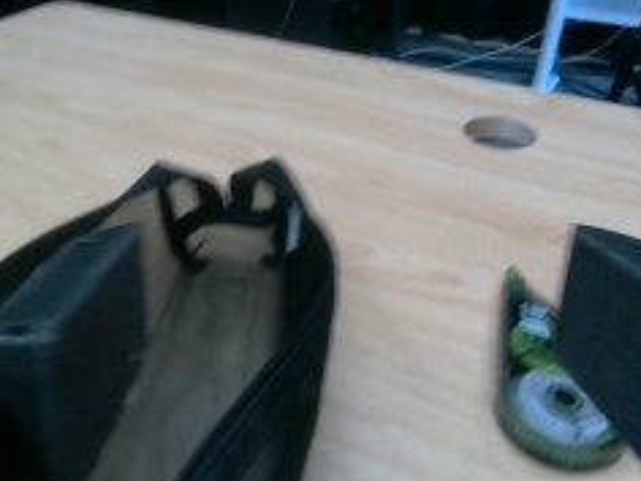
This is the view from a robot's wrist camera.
excess range of the surface at (69, 39) relative to the surface at (256, 264)	28 centimetres
the surface at (281, 324) depth (from camera)	27 centimetres
depth reading for the surface at (492, 324)	27 centimetres
the surface at (408, 376) range from camera	25 centimetres
